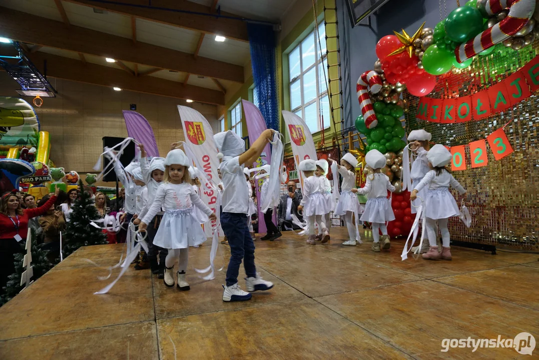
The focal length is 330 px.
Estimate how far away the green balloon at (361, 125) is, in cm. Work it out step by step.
Edges: (357, 116), (365, 134)
Actual span ≈ 35.6 cm
Span in the image = √((365 − 357)² + (134 − 116)²) = 20 px
Distance from the camera = focal length × actual span / span in the image = 330 × 35.6 / 20 = 587.4 cm
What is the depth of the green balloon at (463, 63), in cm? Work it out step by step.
Edges: (452, 62), (471, 63)
Actual span ≈ 25.2 cm
Span in the image = √((471 − 452)² + (63 − 62)²) = 19 px
Distance from the camera = focal length × actual span / span in the image = 330 × 25.2 / 19 = 437.7 cm
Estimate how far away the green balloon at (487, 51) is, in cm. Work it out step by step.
Edges: (478, 54), (495, 47)
Actual span ≈ 24.7 cm
Span in the image = √((495 − 478)² + (54 − 47)²) = 18 px
Distance from the camera = focal length × actual span / span in the image = 330 × 24.7 / 18 = 452.8 cm
